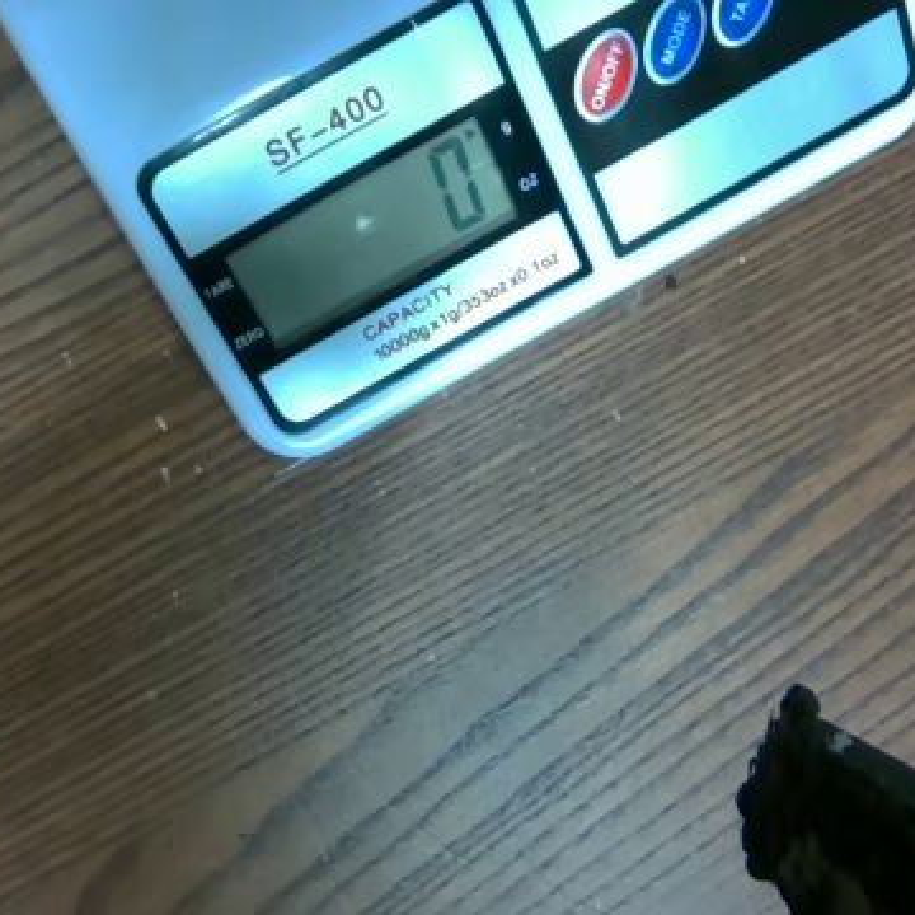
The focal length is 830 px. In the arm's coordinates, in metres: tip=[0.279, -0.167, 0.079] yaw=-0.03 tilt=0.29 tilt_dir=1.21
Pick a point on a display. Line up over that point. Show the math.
Display: pixel (367, 237)
Where the gripper would land: (336, 539)
Gap right in the image ~ 0.004 m
Gap up in the image ~ 0.063 m
Image right, in the arm's axes = (cos(yaw), sin(yaw)) = (cos(-0.03), sin(-0.03)) = (1.000, -0.030)
Image up, in the arm's axes = (-sin(yaw), cos(yaw)) = (0.030, 1.000)
Move = gap right * image right + gap up * image up = 0.004 * (1.000, -0.030) + 0.063 * (0.030, 1.000) = (0.006, 0.063) m
Target = tip + move = (0.279, -0.167) + (0.006, 0.063) = (0.285, -0.104) m
Length of the move = sqrt(0.006**2 + 0.063**2) = 0.063 m
Lined up already (within 0.02 m)? 0.063 >= 0.02, so no
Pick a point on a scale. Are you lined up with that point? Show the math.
Scale: pixel (402, 174)
Where the gripper would land: (336, 539)
Gap right in the image ~ 0.011 m
Gap up in the image ~ 0.074 m
Image right, in the arm's axes = (cos(yaw), sin(yaw)) = (cos(-0.03), sin(-0.03)) = (1.000, -0.030)
Image up, in the arm's axes = (-sin(yaw), cos(yaw)) = (0.030, 1.000)
Move = gap right * image right + gap up * image up = 0.011 * (1.000, -0.030) + 0.074 * (0.030, 1.000) = (0.013, 0.074) m
Target = tip + move = (0.279, -0.167) + (0.013, 0.074) = (0.292, -0.093) m
Length of the move = sqrt(0.013**2 + 0.074**2) = 0.075 m
Lined up (within 0.02 m)? 0.075 >= 0.02, so no
